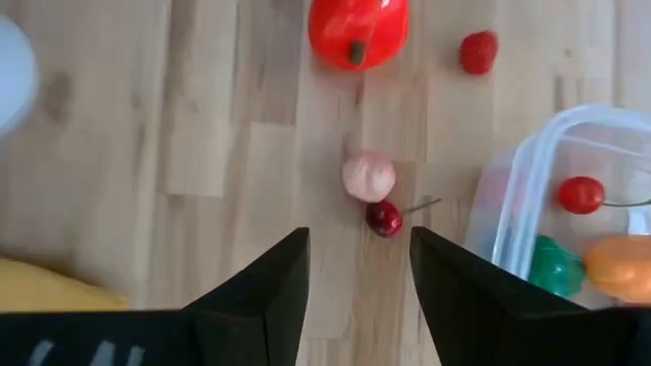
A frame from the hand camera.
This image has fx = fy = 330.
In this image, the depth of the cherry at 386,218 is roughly 201 mm.
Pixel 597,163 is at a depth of 228 mm.
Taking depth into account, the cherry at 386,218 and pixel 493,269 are 128 mm apart.
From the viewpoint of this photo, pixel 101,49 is 218 mm away.
